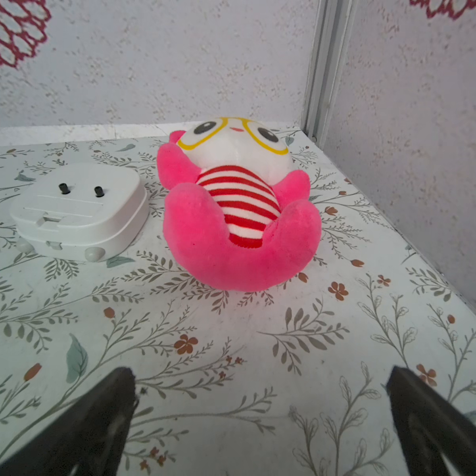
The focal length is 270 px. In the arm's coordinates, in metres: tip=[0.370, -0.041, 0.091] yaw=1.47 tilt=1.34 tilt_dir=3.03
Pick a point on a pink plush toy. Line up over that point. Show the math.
Pink plush toy: pixel (239, 206)
Where the gripper would land: (257, 452)
Gap right in the image: about -0.019 m
Gap up in the image: about 0.119 m
Image right, in the arm's axes = (cos(yaw), sin(yaw)) = (cos(1.47), sin(1.47)) = (0.101, 0.995)
Image up, in the arm's axes = (-sin(yaw), cos(yaw)) = (-0.995, 0.101)
Move = gap right * image right + gap up * image up = -0.019 * (0.101, 0.995) + 0.119 * (-0.995, 0.101) = (-0.120, -0.007) m
Goal = tip + move = (0.370, -0.041) + (-0.120, -0.007) = (0.250, -0.048) m
Length of the move = sqrt((-0.120)^2 + (-0.007)^2) = 0.120 m
Lined up to begin with (within 0.02 m)? 0.120 >= 0.02, so no
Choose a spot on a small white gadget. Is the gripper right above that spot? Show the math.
Small white gadget: pixel (80, 210)
Where the gripper would land: (257, 452)
Gap right in the image: about -0.149 m
Gap up in the image: about 0.136 m
Image right, in the arm's axes = (cos(yaw), sin(yaw)) = (cos(1.47), sin(1.47)) = (0.101, 0.995)
Image up, in the arm's axes = (-sin(yaw), cos(yaw)) = (-0.995, 0.101)
Move = gap right * image right + gap up * image up = -0.149 * (0.101, 0.995) + 0.136 * (-0.995, 0.101) = (-0.150, -0.135) m
Goal = tip + move = (0.370, -0.041) + (-0.150, -0.135) = (0.220, -0.176) m
Length of the move = sqrt((-0.150)^2 + (-0.135)^2) = 0.202 m
Lined up (within 0.02 m)? 0.202 >= 0.02, so no
